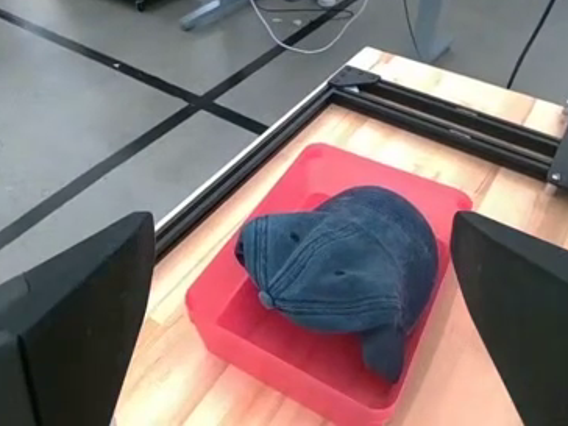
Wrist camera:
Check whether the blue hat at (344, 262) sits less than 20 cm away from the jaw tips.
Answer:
No.
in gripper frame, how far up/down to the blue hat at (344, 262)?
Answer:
Down by 18.0 cm.
